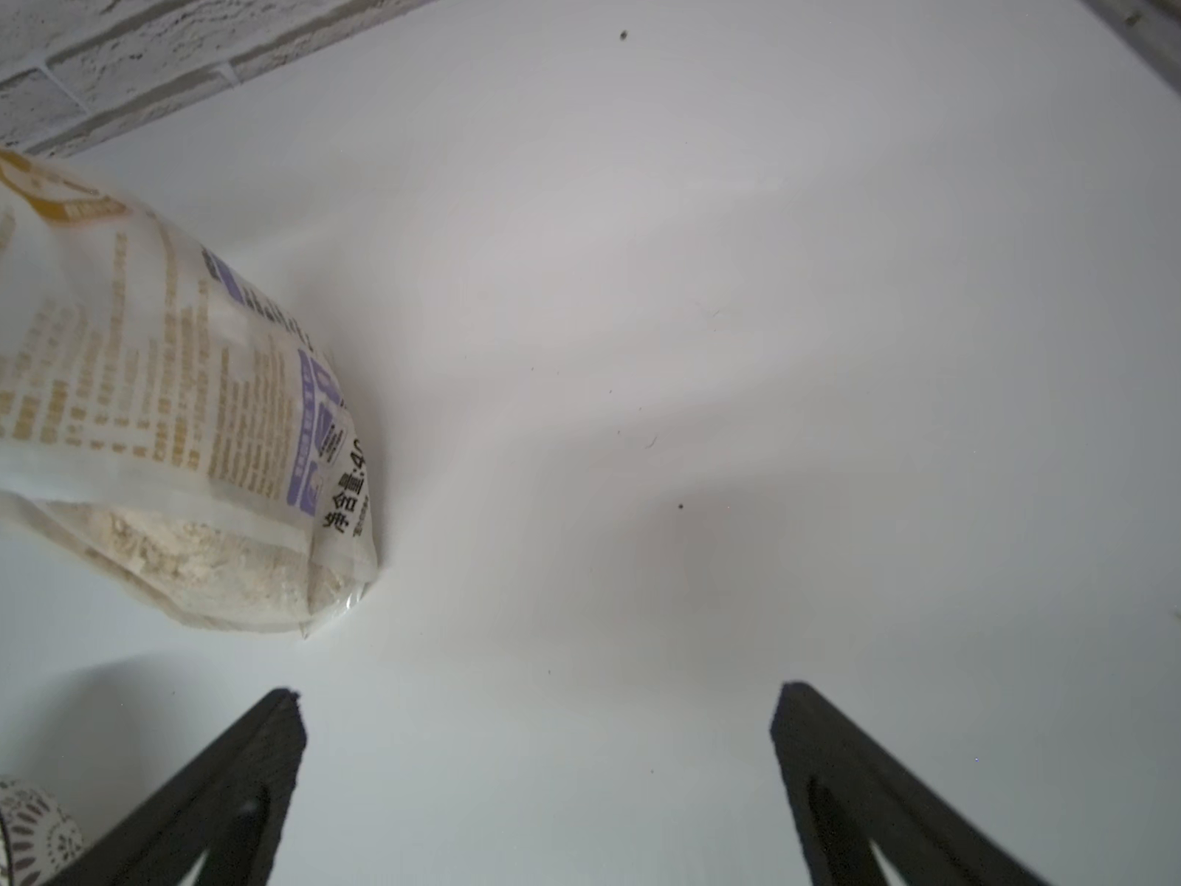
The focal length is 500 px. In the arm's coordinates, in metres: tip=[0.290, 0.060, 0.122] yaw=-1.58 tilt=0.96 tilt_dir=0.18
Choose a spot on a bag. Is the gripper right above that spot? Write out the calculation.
Bag: pixel (95, 398)
Spot straight below the gripper: (625, 716)
Gap right in the picture ≈ -0.125 m
Gap up in the picture ≈ 0.073 m
Picture right, in the arm's axes = (cos(yaw), sin(yaw)) = (cos(-1.58), sin(-1.58)) = (-0.009, -1.000)
Picture up, in the arm's axes = (-sin(yaw), cos(yaw)) = (1.000, -0.009)
Move = gap right × picture right + gap up × picture up = -0.125 × (-0.009, -1.000) + 0.073 × (1.000, -0.009) = (0.074, 0.124) m
New position = tip + move = (0.290, 0.060) + (0.074, 0.124) = (0.364, 0.184) m
Distance to move = √(0.074² + 0.124²) = 0.144 m
Lined up (within 0.02 m)? 0.144 ≥ 0.02, so no
